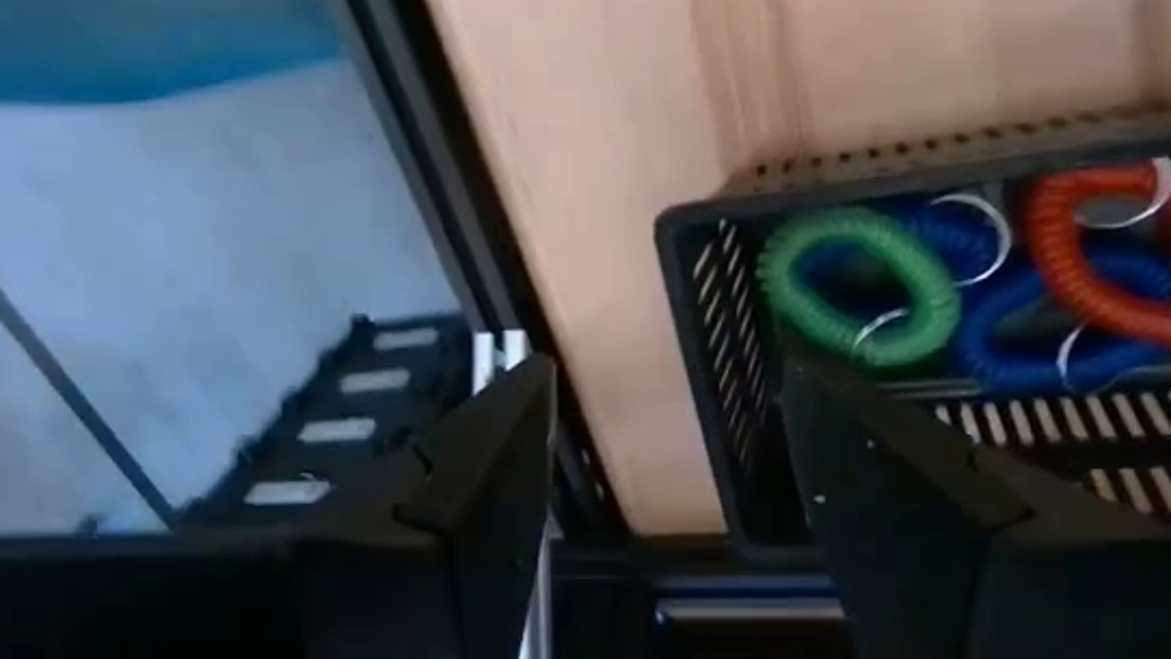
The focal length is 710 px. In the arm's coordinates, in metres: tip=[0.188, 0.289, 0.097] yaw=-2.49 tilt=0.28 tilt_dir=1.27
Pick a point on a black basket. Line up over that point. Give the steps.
Black basket: pixel (1005, 338)
Where the gripper would land: (723, 205)
Error right in the picture ≈ 0.083 m
Error up in the picture ≈ -0.049 m
Picture right, in the arm's axes = (cos(yaw), sin(yaw)) = (cos(-2.49), sin(-2.49)) = (-0.795, -0.606)
Picture up, in the arm's axes = (-sin(yaw), cos(yaw)) = (0.606, -0.795)
Move = error right × picture right + error up × picture up = 0.083 × (-0.795, -0.606) + (-0.049) × (0.606, -0.795) = (-0.096, -0.011) m
Goal = tip + move = (0.188, 0.289) + (-0.096, -0.011) = (0.092, 0.278) m
Distance to move = √((-0.096)² + (-0.011)²) = 0.097 m
Lined up before moving (within 0.02 m)? 0.097 ≥ 0.02, so no
